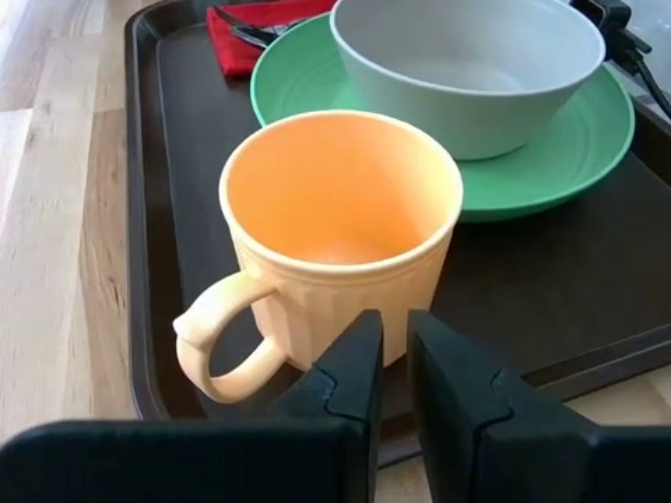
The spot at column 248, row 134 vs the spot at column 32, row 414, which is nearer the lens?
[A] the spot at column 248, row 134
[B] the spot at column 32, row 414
[B]
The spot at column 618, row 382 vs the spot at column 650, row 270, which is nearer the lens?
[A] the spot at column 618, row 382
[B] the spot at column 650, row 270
[A]
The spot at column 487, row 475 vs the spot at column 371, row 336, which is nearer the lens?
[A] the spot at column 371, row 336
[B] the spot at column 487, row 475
[B]
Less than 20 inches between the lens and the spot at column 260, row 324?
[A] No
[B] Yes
[B]
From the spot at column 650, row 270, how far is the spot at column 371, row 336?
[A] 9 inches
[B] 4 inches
[A]
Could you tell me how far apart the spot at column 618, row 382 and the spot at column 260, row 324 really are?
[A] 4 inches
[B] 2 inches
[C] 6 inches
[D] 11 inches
[C]
